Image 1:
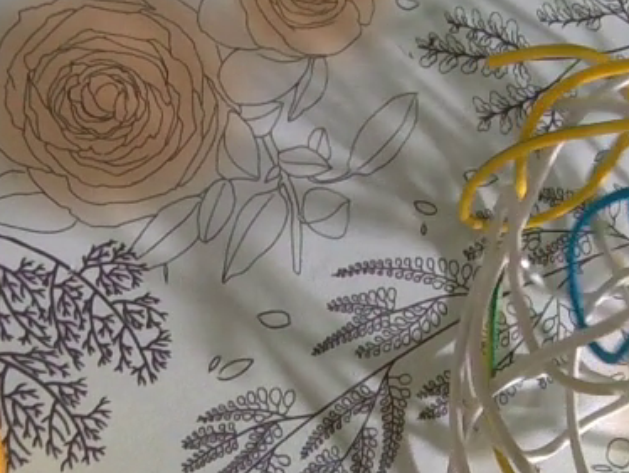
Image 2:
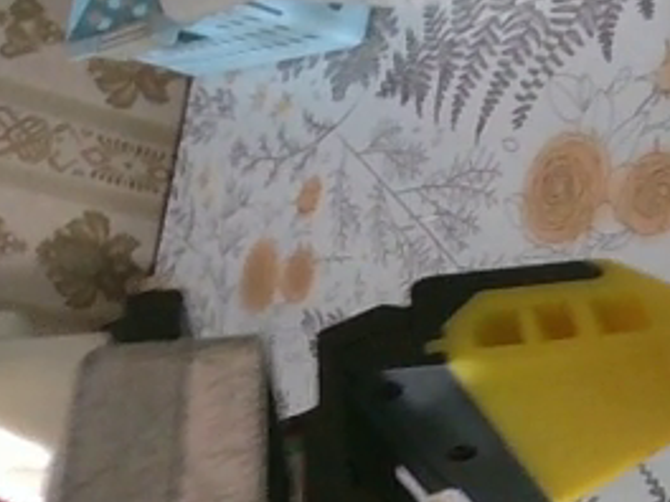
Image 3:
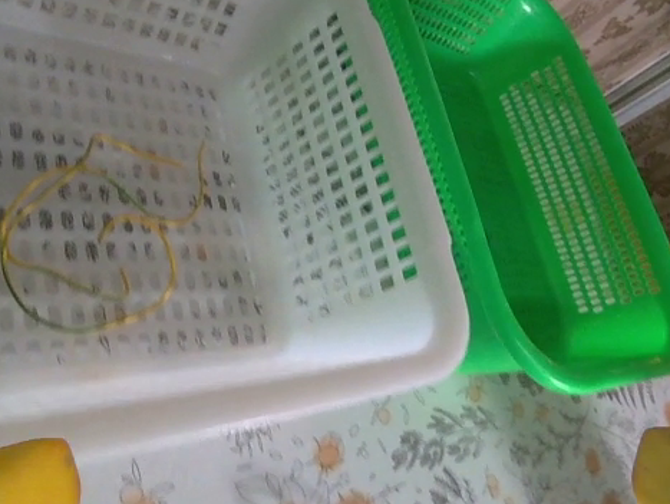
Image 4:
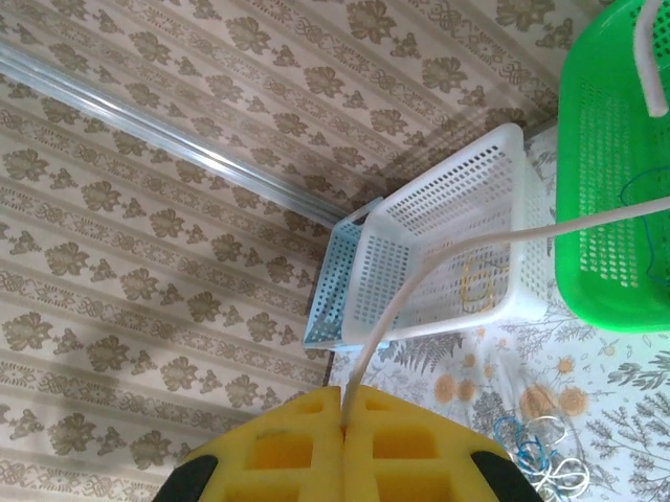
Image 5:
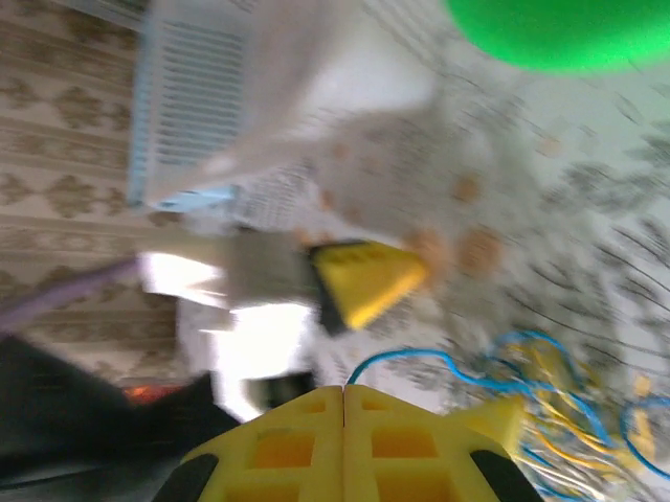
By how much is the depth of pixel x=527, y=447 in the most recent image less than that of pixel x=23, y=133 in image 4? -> 57.9cm
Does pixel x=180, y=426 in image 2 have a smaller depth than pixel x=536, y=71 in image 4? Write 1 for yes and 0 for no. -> 1
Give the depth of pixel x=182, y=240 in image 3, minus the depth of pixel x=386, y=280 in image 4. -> -43.1cm
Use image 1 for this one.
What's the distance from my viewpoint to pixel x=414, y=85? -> 12.3cm
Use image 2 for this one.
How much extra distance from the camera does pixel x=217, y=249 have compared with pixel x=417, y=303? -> 37.2cm
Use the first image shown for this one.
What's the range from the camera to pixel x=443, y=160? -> 12.3cm
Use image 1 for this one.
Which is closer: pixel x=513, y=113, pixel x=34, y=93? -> Pixel x=34, y=93
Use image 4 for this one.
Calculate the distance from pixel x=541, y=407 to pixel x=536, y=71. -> 44.3cm
